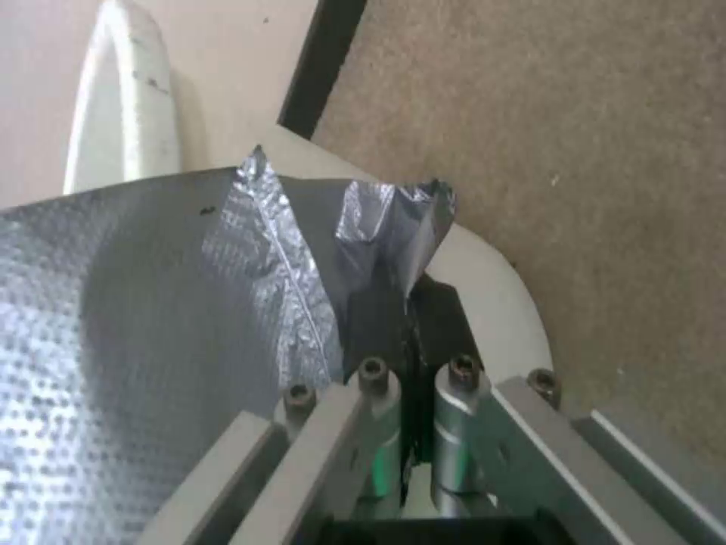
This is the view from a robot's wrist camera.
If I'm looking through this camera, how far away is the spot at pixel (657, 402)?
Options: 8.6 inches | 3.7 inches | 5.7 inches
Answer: 8.6 inches
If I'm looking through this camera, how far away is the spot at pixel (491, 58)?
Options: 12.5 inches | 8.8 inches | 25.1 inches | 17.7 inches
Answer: 12.5 inches
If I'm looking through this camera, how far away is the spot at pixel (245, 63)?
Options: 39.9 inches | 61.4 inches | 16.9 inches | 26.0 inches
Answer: 16.9 inches
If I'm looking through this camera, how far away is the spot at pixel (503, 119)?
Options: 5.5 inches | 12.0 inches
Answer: 12.0 inches
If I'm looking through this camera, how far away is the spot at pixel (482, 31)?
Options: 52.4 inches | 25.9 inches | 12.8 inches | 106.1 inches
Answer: 12.8 inches
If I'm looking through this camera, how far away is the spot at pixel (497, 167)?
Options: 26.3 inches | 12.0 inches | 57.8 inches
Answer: 12.0 inches
